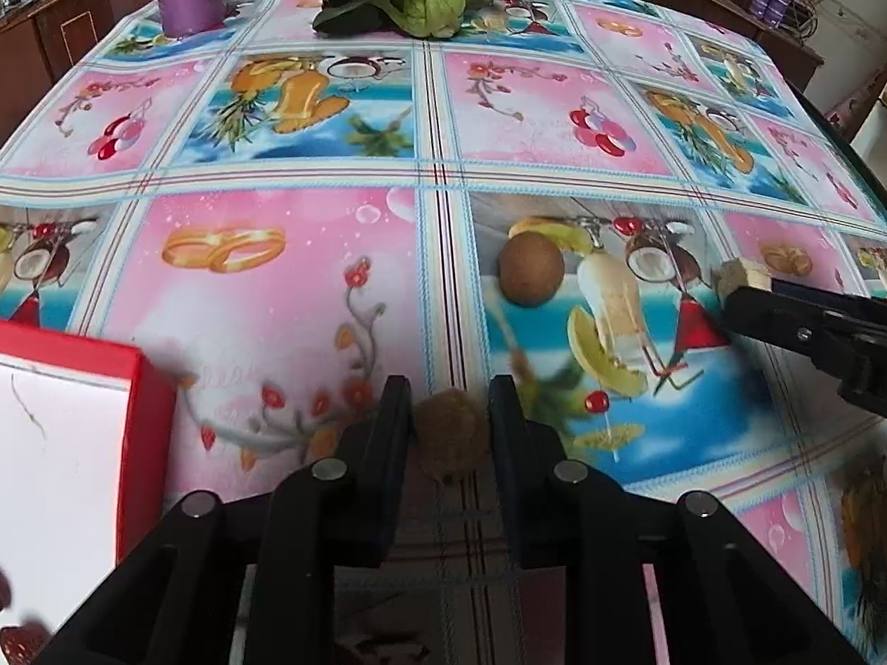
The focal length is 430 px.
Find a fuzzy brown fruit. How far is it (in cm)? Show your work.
Position in the image: (530, 264)
Opposite edges: (531, 231), (531, 306)
Size in pixels = 306 - 231 = 75 px
True size ≈ 2.6 cm
Depth = focal length * true size / size in pixels = 430 * 2.6 / 75 = 14.9 cm
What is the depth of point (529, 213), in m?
0.182
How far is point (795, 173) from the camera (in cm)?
26.3
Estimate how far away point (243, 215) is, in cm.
16.4
